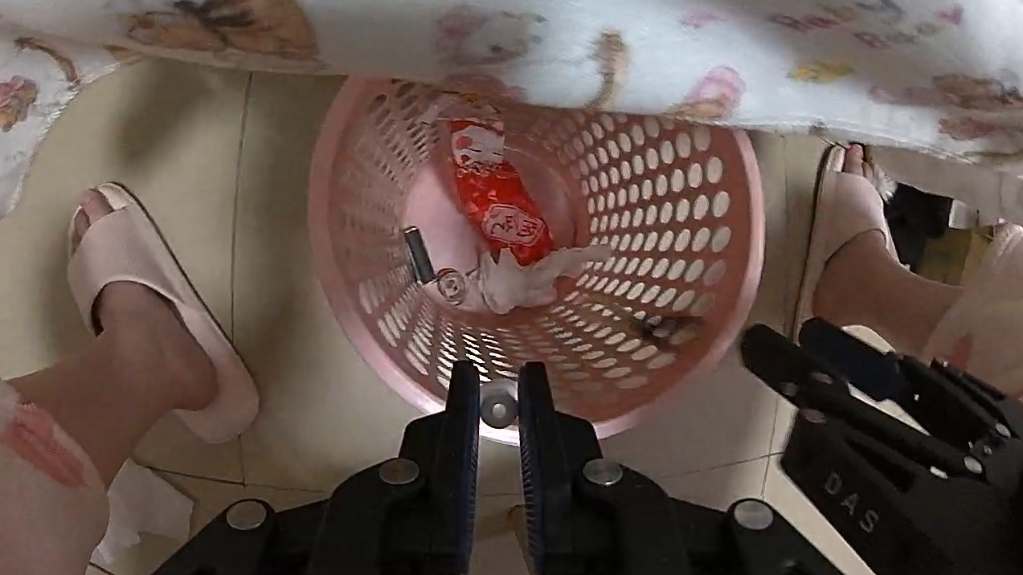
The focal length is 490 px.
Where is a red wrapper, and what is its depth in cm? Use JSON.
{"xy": [496, 200], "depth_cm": 40.5}
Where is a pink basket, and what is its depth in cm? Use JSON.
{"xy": [670, 193], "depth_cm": 33.0}
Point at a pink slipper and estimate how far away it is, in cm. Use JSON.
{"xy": [121, 246], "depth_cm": 34.3}
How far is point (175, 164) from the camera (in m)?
0.402
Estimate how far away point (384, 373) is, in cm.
21.9
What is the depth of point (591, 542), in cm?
6.4
